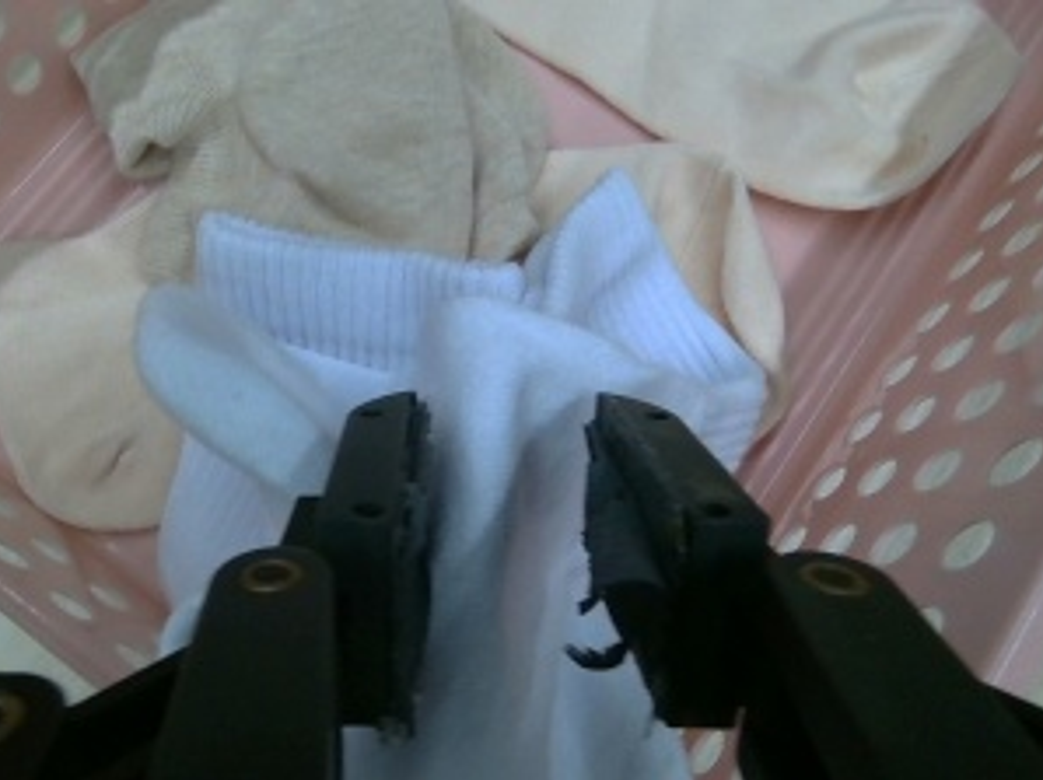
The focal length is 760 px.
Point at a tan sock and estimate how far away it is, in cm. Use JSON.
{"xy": [334, 117], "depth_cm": 16.3}
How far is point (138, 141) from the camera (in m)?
0.17
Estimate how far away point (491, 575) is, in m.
0.09
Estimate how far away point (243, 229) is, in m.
0.15
